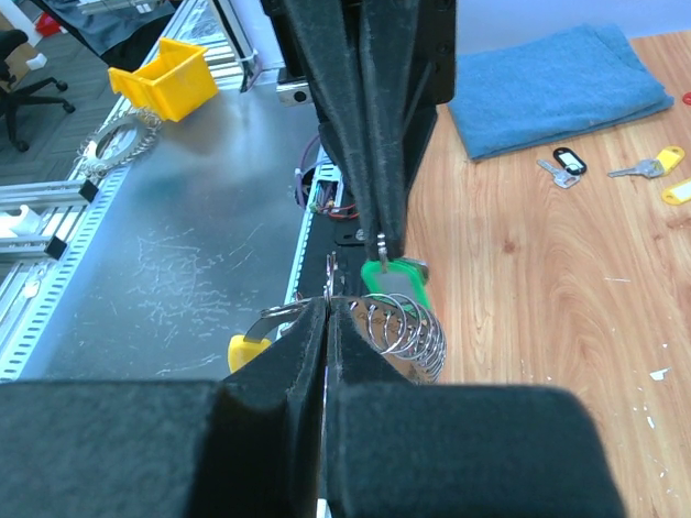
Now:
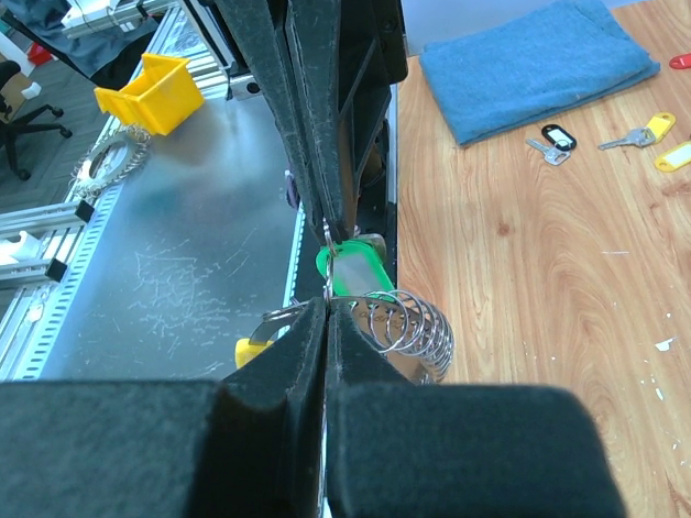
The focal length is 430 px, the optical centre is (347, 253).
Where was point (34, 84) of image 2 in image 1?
[40, 55]
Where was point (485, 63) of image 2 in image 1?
[503, 80]
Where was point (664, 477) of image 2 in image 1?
[649, 504]
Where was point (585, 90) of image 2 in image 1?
[599, 117]
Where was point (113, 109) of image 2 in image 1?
[125, 90]
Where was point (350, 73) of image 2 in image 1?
moved
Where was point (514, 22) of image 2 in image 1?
[533, 43]
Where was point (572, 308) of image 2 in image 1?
[571, 331]
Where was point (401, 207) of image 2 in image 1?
[409, 215]
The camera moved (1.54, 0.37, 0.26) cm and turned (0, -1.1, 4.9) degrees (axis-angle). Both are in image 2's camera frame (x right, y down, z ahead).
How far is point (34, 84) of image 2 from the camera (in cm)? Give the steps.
In image 1: (40, 55)
Lens distortion: small
With the camera's turn undone = (40, 55) rotated by (0, 1.1, -4.9) degrees = (37, 84)
Parallax in x = 37 − 34 = 3 px, too small to triangulate
Estimated depth ≈ 319.4 cm
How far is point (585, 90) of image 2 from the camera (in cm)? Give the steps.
In image 1: (599, 117)
Lens distortion: small
With the camera's turn undone = (599, 117) rotated by (0, 1.1, -4.9) degrees = (597, 94)
Parallax in x = 597 − 585 = 12 px
Pixels from centre = 597 − 347 = 250 px
Depth = (focal length × move right − pixels from centre × move ahead) ÷ parallax = (430 × 1.54 − 250 × 0.26) ÷ 12 = (662.2 − 65) ÷ 12 = 597.2 ÷ 12 = 49.8 cm
